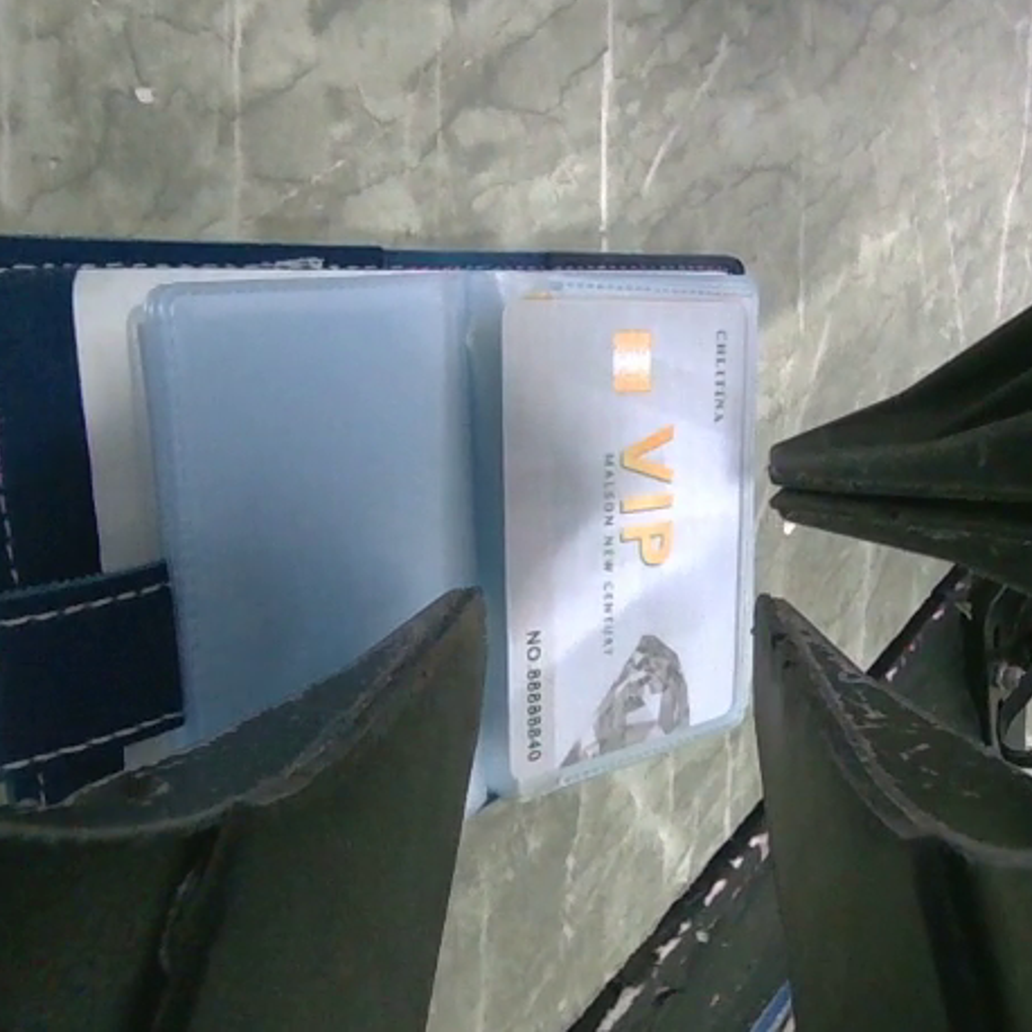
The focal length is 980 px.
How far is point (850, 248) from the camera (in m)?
0.274
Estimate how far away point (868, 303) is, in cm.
28.7
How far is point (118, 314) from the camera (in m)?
0.112
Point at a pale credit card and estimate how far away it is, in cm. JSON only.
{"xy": [623, 366], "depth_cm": 17.2}
